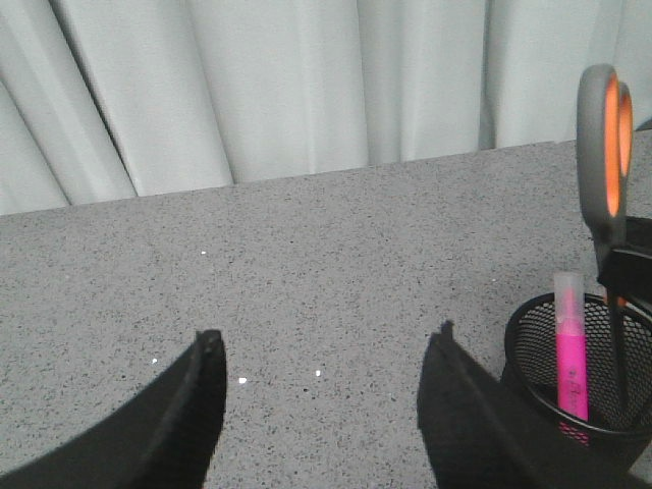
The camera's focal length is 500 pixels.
Q1. To set a cup down right next to the scissors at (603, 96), which side of the image should it go on, left or right?
A1. right

Q2. Is it false that the scissors sits right of the photo's centre?
A2. no

